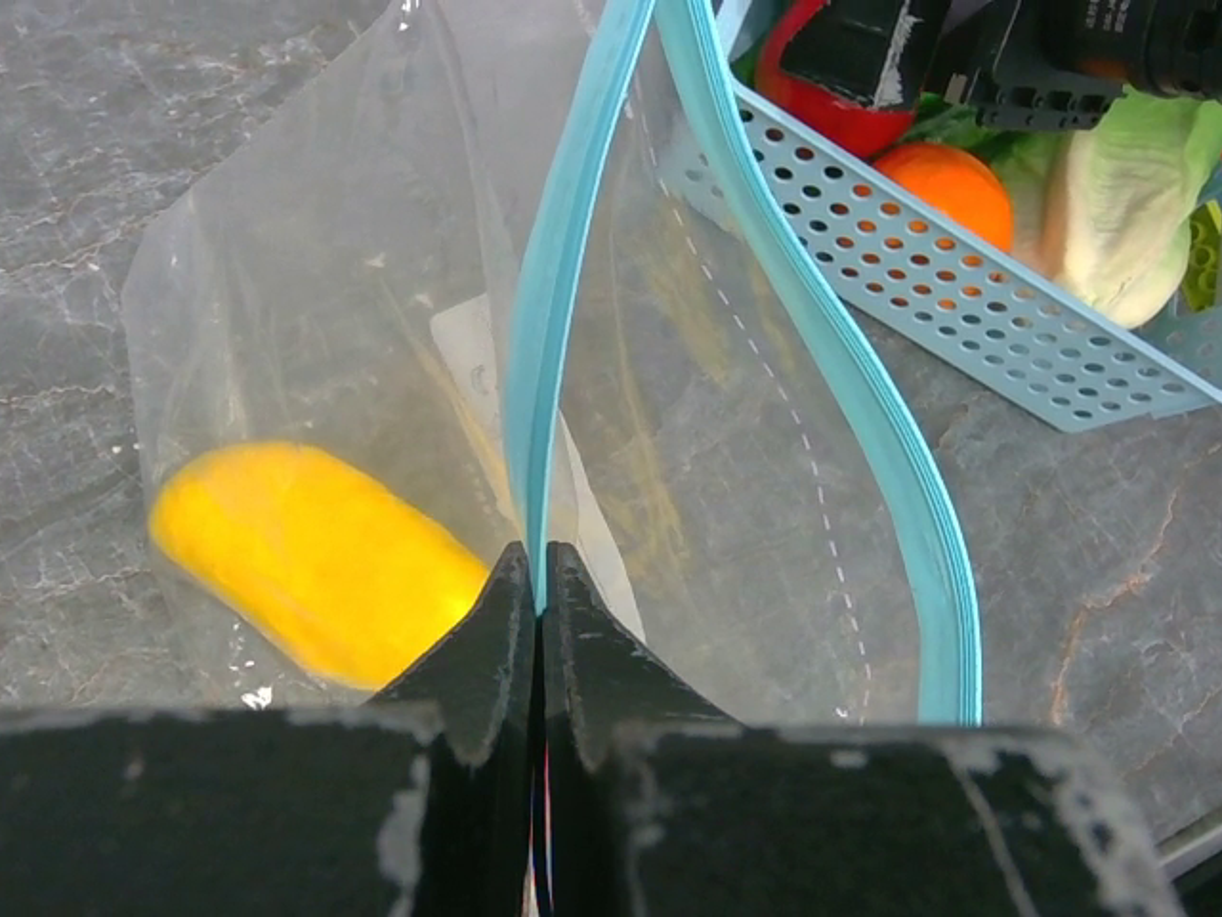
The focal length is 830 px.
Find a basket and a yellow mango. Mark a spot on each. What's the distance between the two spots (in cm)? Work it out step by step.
Basket: at (1089, 373), depth ≈ 39.1 cm
Yellow mango: at (346, 574), depth ≈ 26.9 cm
Difference in the image plane ≈ 33.2 cm
Depth difference = 39.1 - 26.9 = 12.2 cm
Straight-line distance = √(difference in the image plane² + depth difference²) = √(33.2² + 12.2²) = 35.4 cm
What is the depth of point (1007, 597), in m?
0.406
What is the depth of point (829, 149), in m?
0.330
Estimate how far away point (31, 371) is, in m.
0.294
